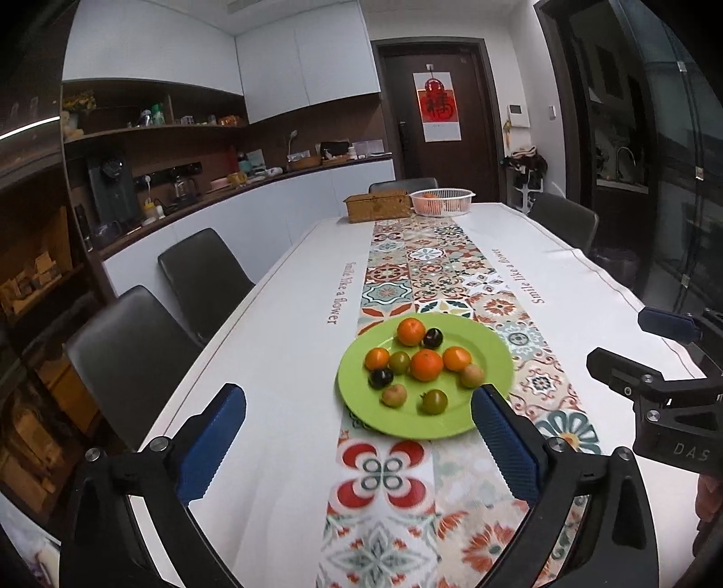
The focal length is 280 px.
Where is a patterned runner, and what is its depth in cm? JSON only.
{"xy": [418, 513], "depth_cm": 19.1}
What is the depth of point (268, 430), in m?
0.300
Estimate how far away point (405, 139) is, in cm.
204.9
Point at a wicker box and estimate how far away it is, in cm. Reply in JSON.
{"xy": [390, 203], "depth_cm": 102.1}
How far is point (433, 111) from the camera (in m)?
1.885
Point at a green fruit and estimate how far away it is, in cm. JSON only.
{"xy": [435, 399], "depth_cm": 27.2}
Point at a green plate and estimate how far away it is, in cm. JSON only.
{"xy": [405, 421], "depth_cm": 26.8}
